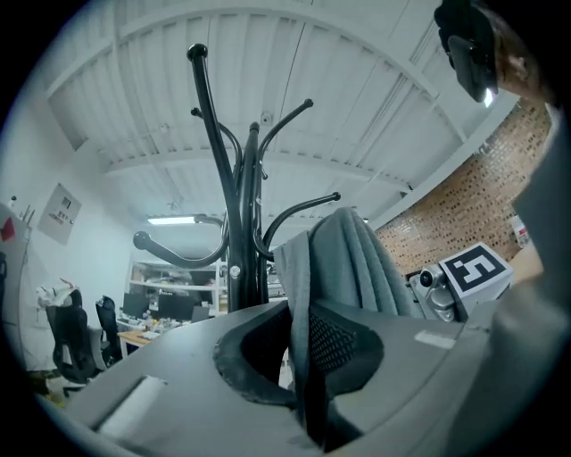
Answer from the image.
In this photo, of the spot at (394,246) and the coat rack at (243,224), the one closer to the camera is the coat rack at (243,224).
Ranking the spot at (389,221) and the spot at (191,176) by depth, the farther comes out as the spot at (389,221).
Of the spot at (300,153) and the spot at (254,201), the one in front from the camera's view is the spot at (254,201).
The depth of the spot at (372,170) is 1.93 metres.
The camera is separated from the spot at (315,111) by 1.13 metres.
Between the coat rack at (243,224) and the spot at (300,153), the distance is 1.77 metres.
